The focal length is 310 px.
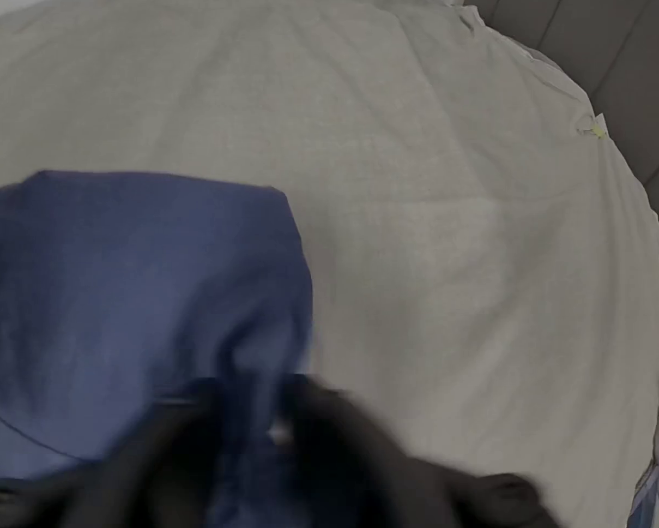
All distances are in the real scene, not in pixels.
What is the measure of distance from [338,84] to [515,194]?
0.160 m

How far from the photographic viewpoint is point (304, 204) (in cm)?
16.3

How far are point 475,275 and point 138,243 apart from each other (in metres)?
0.176

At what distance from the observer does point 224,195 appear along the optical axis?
139 mm

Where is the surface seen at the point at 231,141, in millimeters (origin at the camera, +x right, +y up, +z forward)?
(-57, 75, 172)

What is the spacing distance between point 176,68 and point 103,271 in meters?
0.192

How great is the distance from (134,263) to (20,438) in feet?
0.340

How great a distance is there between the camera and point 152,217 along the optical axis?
12.4cm

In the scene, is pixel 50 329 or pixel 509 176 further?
pixel 509 176

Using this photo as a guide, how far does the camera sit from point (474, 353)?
0.149m

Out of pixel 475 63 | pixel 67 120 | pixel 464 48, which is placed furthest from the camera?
pixel 464 48

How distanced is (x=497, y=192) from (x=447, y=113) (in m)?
0.083

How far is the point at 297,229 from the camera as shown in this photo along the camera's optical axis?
0.473 ft

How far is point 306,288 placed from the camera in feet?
0.439

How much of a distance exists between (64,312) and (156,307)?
4.6 centimetres

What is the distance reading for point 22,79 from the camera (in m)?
0.165

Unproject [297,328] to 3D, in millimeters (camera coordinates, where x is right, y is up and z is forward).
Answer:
(-12, -26, 125)

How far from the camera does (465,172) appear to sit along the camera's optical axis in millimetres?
203

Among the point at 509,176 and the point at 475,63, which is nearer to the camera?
the point at 509,176

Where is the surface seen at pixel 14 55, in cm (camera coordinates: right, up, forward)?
(-38.9, 27.5, 18.5)

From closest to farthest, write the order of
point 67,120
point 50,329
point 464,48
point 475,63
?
point 50,329, point 67,120, point 475,63, point 464,48

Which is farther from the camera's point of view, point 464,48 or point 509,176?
point 464,48

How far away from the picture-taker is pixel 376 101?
0.219 m
